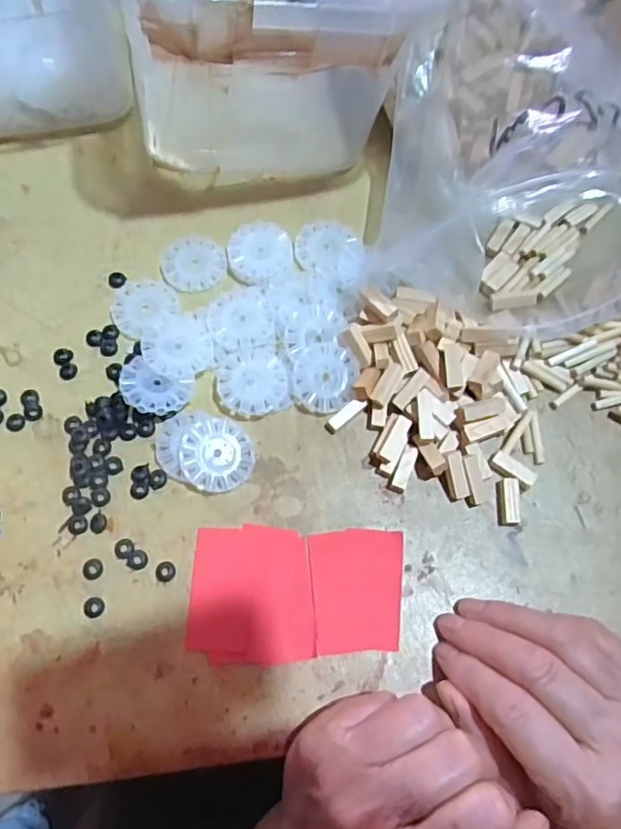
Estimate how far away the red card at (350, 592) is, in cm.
29.8
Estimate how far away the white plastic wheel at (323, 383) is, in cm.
33.0
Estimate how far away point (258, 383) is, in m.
0.33
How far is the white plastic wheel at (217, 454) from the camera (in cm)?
31.2
